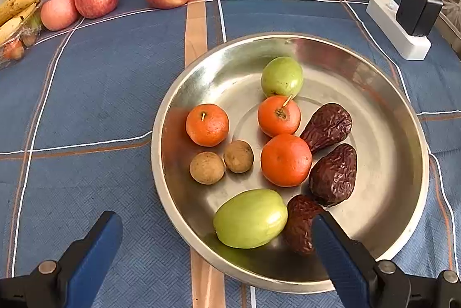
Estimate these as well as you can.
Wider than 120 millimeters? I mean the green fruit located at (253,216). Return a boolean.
False
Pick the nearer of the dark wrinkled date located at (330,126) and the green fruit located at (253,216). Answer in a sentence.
Of the two, the dark wrinkled date located at (330,126) and the green fruit located at (253,216), the one nearest the camera is the green fruit.
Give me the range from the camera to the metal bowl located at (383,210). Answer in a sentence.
In camera coordinates, the metal bowl located at (383,210) has a depth of 0.169 meters.
